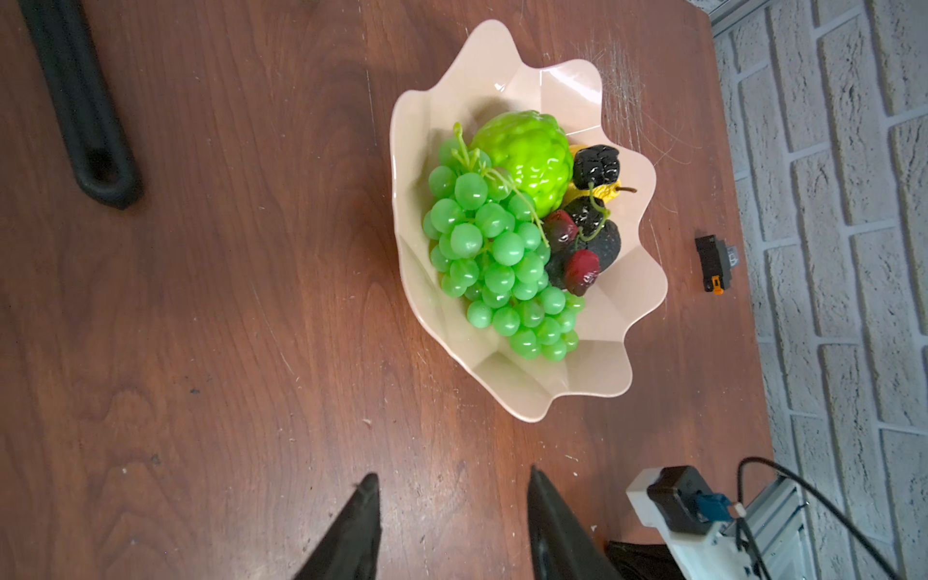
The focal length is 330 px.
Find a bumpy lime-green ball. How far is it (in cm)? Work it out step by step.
Position in the image: (523, 139)
Endpoints: (497, 116), (566, 187)
Size in the image = √((566 - 497)² + (187 - 116)²) = 99 px
Physical size ≈ 6.4 cm
Depth = focal length × physical size / size in the image = 330 × 6.4 / 99 = 21.3 cm
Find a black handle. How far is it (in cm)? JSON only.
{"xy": [104, 166], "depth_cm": 15.8}
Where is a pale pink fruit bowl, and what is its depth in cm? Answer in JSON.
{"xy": [487, 83], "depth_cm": 23.2}
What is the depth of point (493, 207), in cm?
18.5
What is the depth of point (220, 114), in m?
0.192
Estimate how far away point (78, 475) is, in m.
0.153
